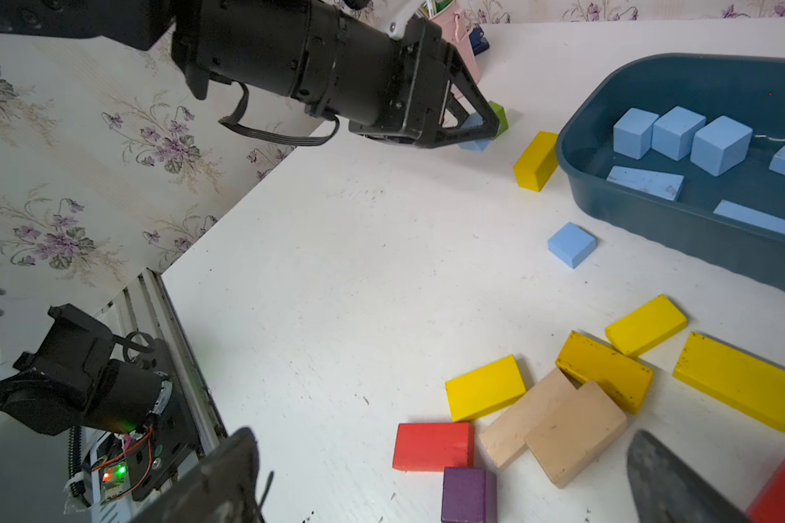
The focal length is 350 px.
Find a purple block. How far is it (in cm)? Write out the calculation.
Position in the image: (467, 483)
Edge pixels: (442, 495), (495, 498)
Apparent size = sqrt((495 - 442)^2 + (498 - 495)^2) = 53 px
True size: about 3.5 cm
Distance = focal length * true size / apparent size = 350 * 3.5 / 53 = 23.1 cm
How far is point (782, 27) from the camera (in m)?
0.394
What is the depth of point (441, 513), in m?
0.227
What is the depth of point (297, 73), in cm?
19.7
